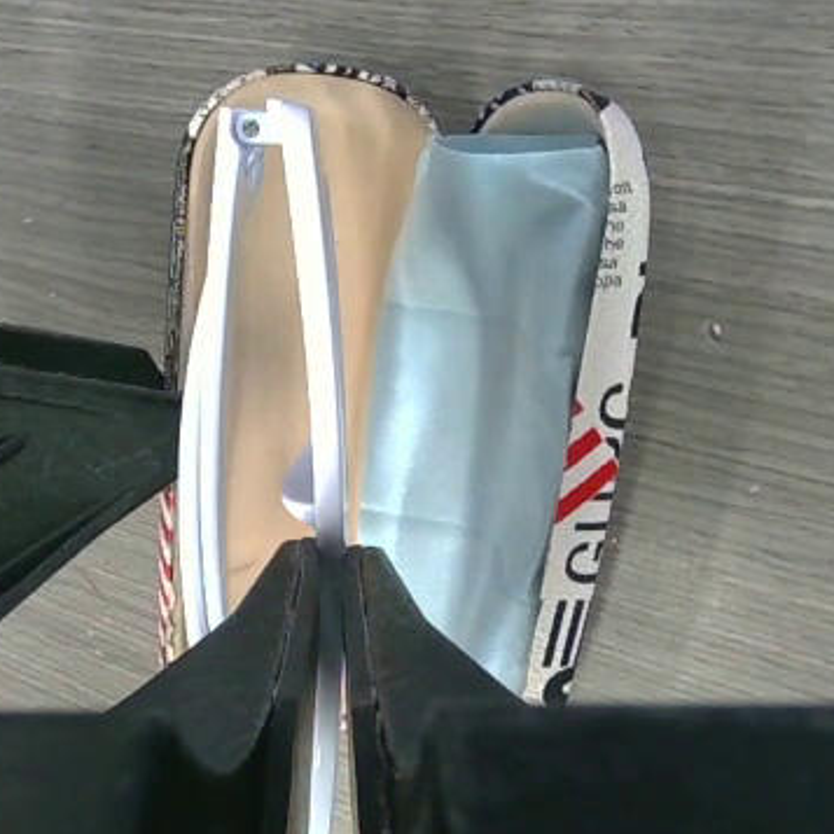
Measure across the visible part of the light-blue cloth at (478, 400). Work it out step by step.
True size: about 3.6 cm
Endpoints: (374, 383), (568, 416)
Size in the image = sqrt((568 - 374)^2 + (416 - 383)^2) = 197 px
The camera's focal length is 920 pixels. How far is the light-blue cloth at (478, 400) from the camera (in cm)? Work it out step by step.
Distance = focal length * true size / size in the image = 920 * 3.6 / 197 = 16.8 cm
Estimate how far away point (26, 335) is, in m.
0.196
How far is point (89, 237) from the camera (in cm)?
25.6
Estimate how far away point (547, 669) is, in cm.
17.5
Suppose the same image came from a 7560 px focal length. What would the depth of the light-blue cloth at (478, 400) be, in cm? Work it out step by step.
Distance = focal length * true size / size in the image = 7560 * 3.6 / 197 = 138.2 cm
